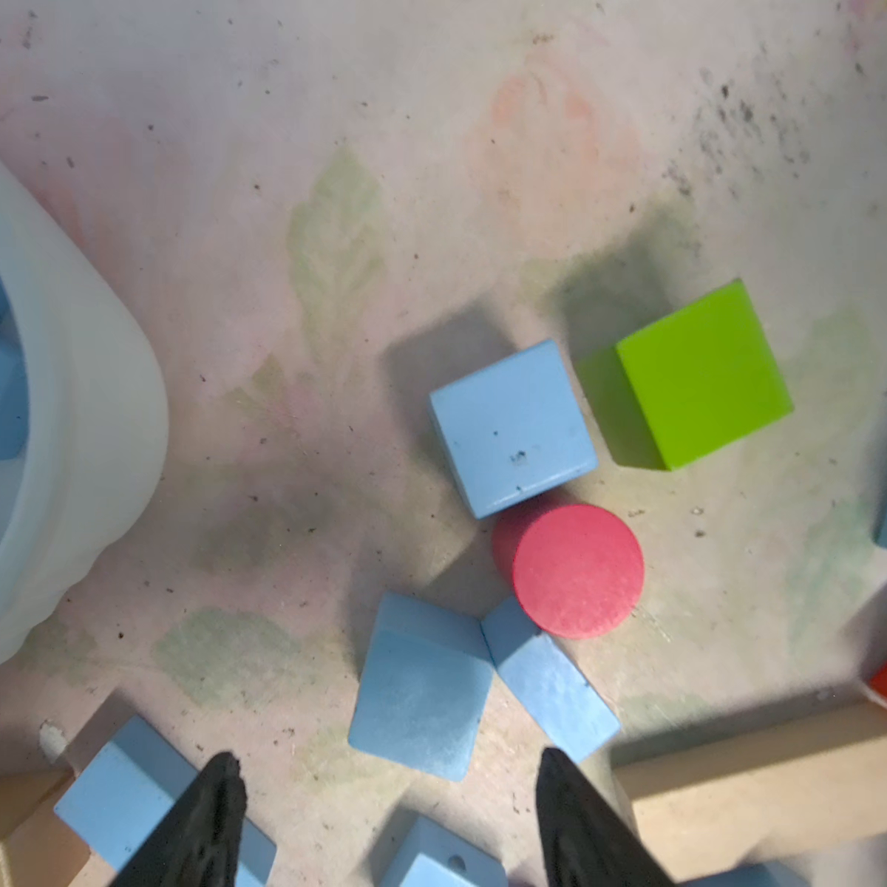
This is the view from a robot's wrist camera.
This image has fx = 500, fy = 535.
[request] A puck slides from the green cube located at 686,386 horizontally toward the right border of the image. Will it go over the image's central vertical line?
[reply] No.
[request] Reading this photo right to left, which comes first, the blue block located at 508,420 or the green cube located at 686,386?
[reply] The green cube.
